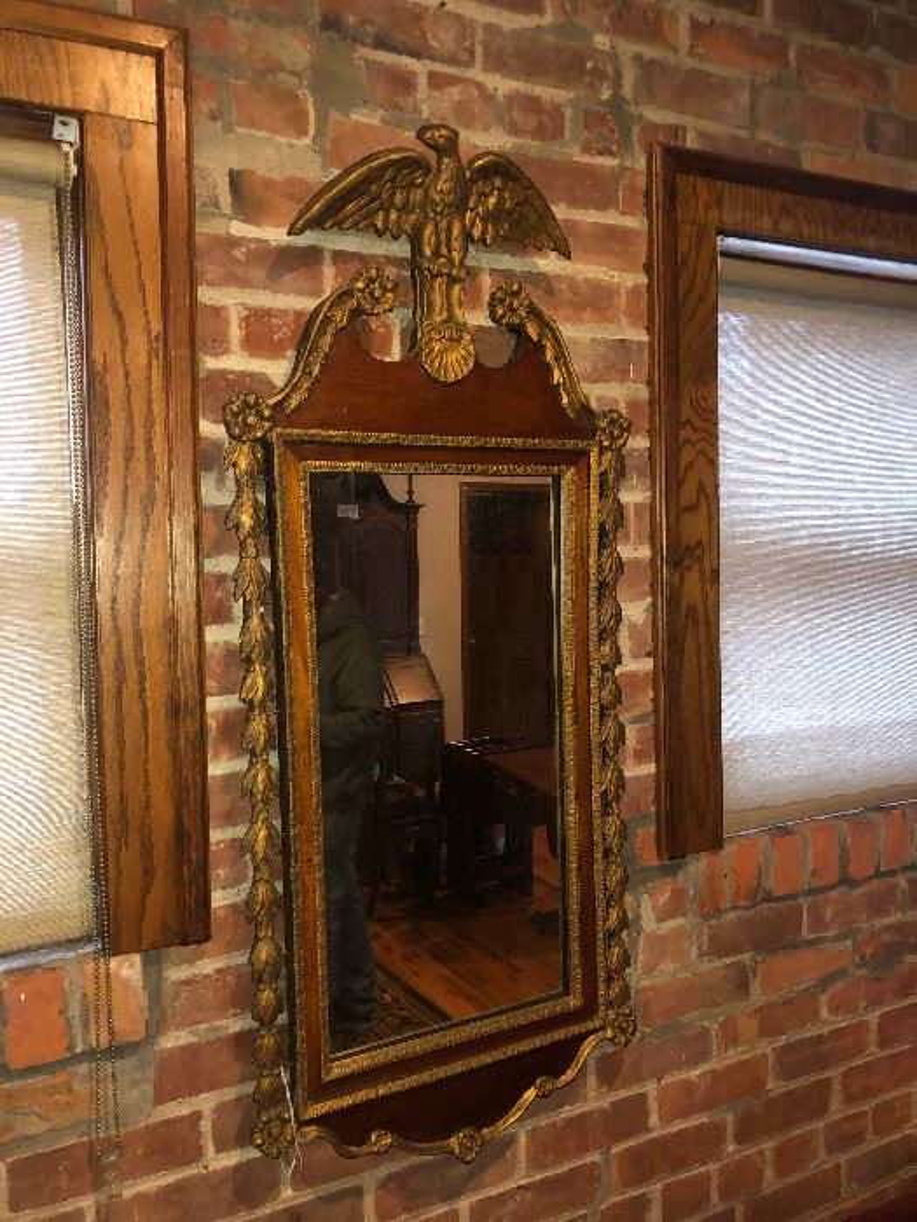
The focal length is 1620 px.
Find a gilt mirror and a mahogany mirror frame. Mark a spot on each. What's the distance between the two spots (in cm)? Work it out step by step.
Gilt mirror: at (427, 690), depth ≈ 178.0 cm
Mahogany mirror frame: at (280, 686), depth ≈ 169.7 cm
Offset in the image plane ≈ 15.3 cm
Depth offset = 178.0 − 169.7 = 8.3 cm
Total distance = √(offset in the image plane² + depth offset²) = √(15.3² + 8.3²) = 17.4 cm
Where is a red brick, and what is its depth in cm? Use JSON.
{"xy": [81, 1161], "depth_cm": 168.2}
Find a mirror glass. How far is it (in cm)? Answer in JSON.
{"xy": [441, 744], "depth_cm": 180.4}
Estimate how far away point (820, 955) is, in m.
2.146
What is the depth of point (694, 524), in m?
1.970
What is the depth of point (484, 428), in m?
1.811
